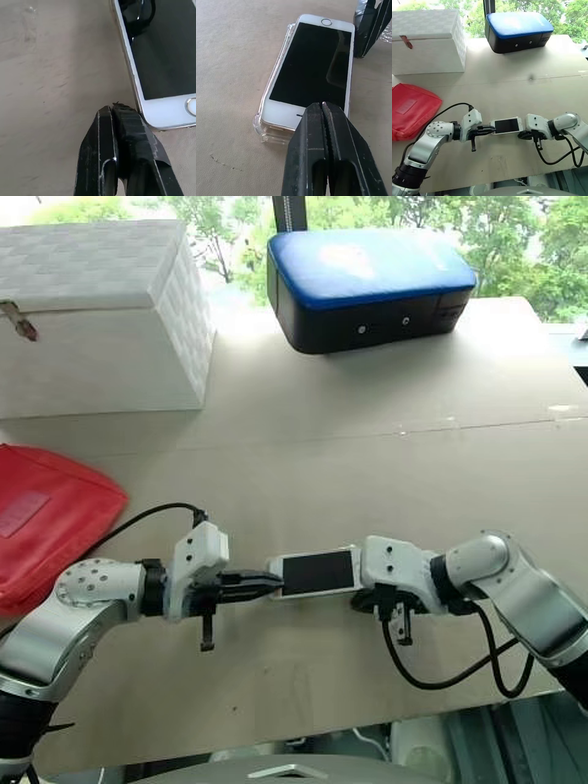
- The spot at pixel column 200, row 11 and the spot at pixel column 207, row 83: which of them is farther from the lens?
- The spot at pixel column 200, row 11, it's more distant.
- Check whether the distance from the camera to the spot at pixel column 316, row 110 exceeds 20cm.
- no
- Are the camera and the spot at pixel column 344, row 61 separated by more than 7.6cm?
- yes
